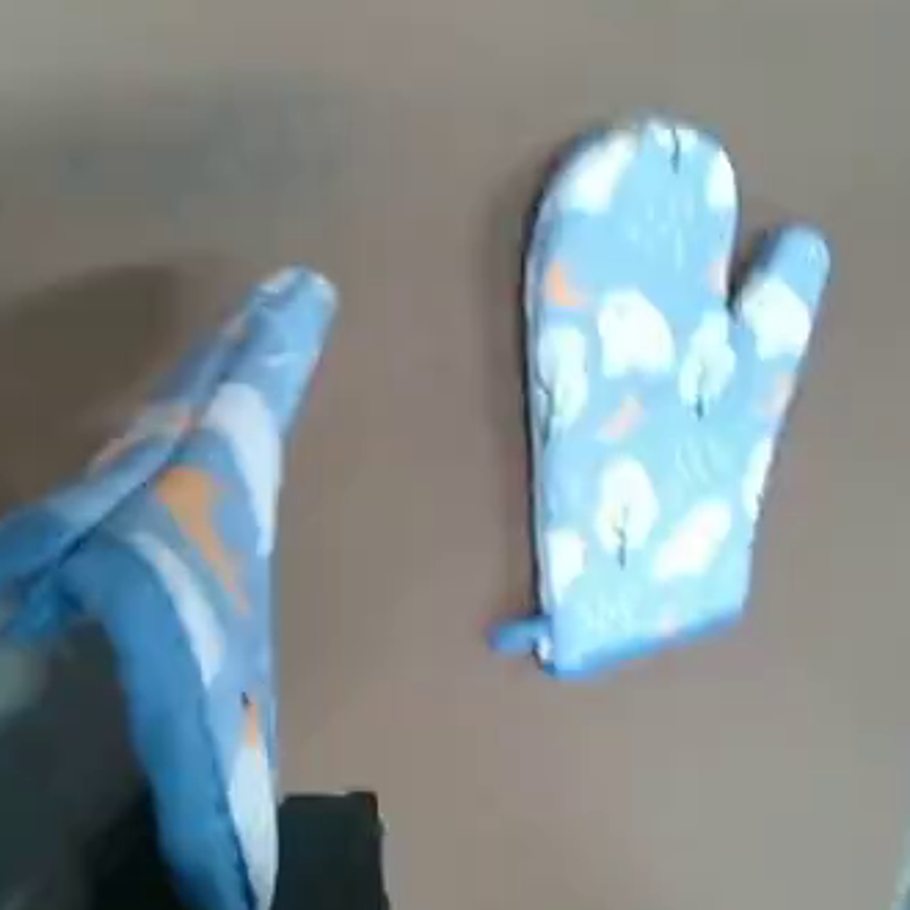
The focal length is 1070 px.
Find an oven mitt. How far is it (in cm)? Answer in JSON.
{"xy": [663, 365], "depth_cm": 48.5}
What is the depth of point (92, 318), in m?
0.388
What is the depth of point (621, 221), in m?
0.441
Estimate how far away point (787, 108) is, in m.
0.485
